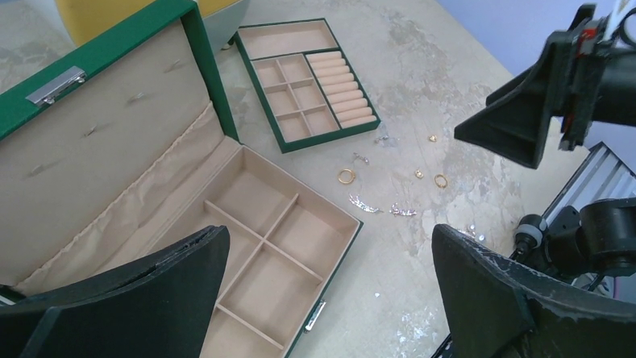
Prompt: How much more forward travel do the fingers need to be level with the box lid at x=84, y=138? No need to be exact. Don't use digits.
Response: Ten centimetres

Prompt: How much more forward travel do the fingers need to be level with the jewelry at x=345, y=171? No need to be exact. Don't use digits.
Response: Twenty-five centimetres

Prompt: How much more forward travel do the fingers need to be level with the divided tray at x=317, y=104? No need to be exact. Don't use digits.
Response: Thirty-five centimetres

